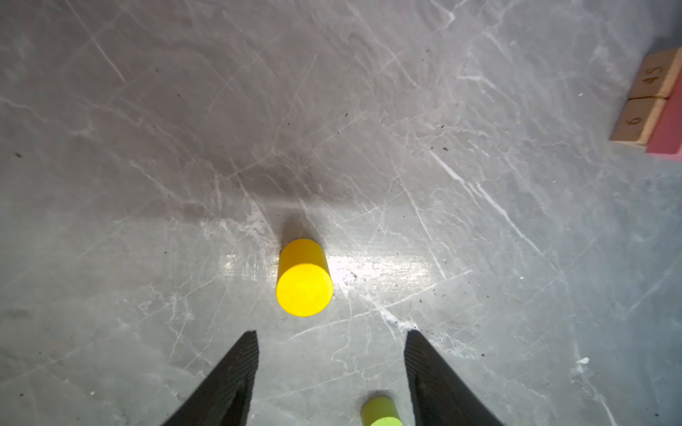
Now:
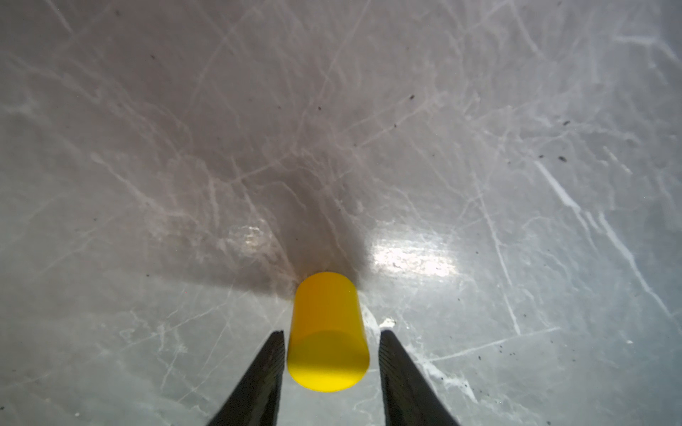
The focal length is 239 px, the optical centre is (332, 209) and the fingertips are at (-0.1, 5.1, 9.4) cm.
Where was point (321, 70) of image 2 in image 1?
[288, 100]
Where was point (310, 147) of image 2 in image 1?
[284, 149]
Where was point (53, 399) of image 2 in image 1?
[72, 379]
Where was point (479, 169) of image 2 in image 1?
[395, 158]
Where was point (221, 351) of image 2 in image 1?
[222, 315]
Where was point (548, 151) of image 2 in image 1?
[435, 144]
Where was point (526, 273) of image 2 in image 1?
[440, 230]
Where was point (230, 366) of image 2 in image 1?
[229, 329]
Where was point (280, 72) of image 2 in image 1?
[262, 102]
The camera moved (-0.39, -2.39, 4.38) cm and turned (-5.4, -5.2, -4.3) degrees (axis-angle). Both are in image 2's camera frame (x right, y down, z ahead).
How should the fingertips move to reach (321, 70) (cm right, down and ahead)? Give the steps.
Same point in image 1: (288, 100)
Lens distortion: small
With the camera's turn undone = (288, 100) rotated by (5.4, 5.2, 4.3) degrees = (318, 71)
Disparity in x = 318 - 321 = -3 px, too small to triangulate
Estimated depth: about 7.9 cm
Right of the camera: about -0.3 cm
Down from the camera: about -4.3 cm
Offset = (right, down, depth) - fingertips = (-0.3, -4.3, 7.9) - (-0.1, 5.1, 9.4) = (-0.2, -9.4, -1.5) cm
If I closed now, would that point be between the fingertips? no
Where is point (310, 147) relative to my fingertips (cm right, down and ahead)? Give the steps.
Same point in image 1: (284, 149)
Lens distortion: small, but non-square pixels can throw off triangulation
Estimated depth: about 8.8 cm
Right of the camera: about -0.8 cm
Down from the camera: about -2.1 cm
Offset = (right, down, depth) - fingertips = (-0.8, -2.1, 8.8) - (-0.1, 5.1, 9.4) = (-0.7, -7.2, -0.6) cm
If I closed now, would that point be between the fingertips? no
